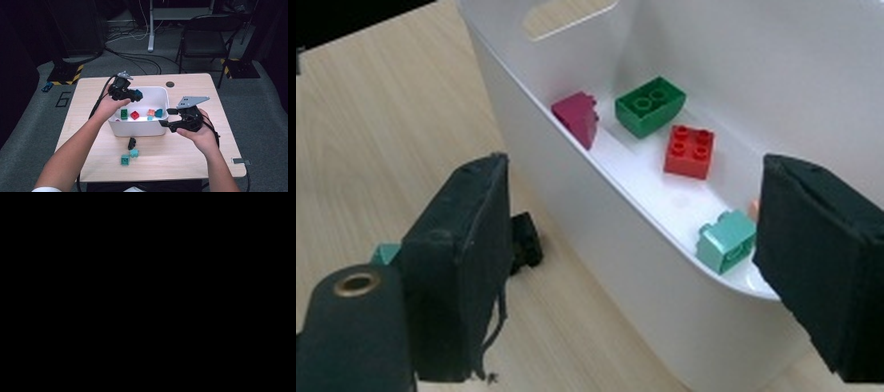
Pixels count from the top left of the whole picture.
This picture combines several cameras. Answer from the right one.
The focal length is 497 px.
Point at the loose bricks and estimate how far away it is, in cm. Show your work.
Location: (684, 151)
Endpoints: (684, 177), (694, 128)
Span in pixels = sqrt((694 - 684)^2 + (177 - 128)^2) = 50 px
Actual span: about 3.8 cm
Depth = focal length * actual span / span in pixels = 497 * 3.8 / 50 = 37.8 cm
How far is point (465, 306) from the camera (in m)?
0.074
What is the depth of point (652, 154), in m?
0.384
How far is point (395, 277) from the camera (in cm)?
6.9
